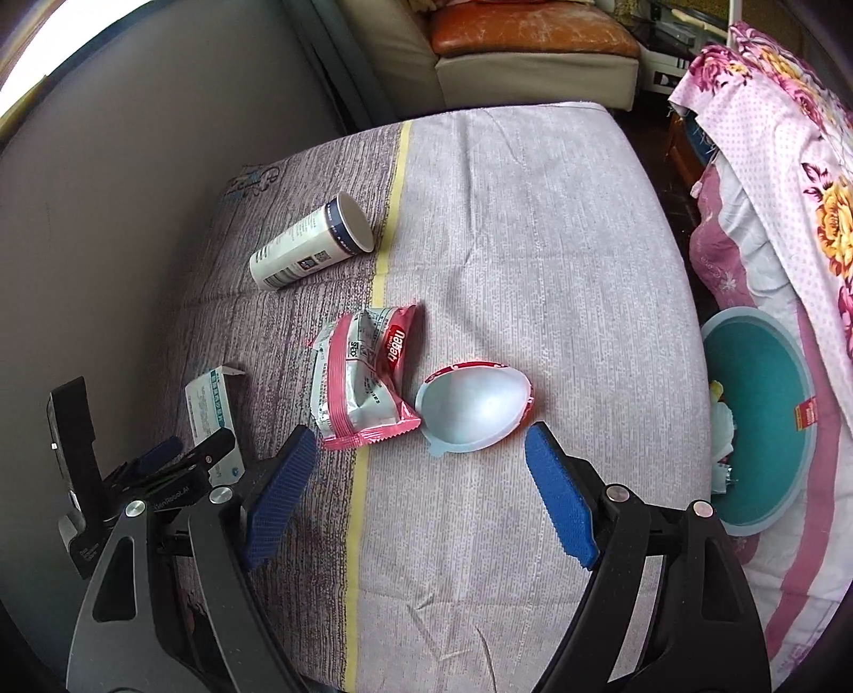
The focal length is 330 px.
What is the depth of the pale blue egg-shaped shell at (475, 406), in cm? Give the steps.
Actual size ≈ 5.4 cm
Edge pixels: (461, 363), (489, 446)
Apparent size = √((489 - 461)² + (446 - 363)²) = 88 px
Distance = focal length · actual size / apparent size = 330 · 5.4 / 88 = 20.3 cm
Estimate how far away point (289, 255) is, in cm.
25.3
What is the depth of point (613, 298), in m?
0.209
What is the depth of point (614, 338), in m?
0.201
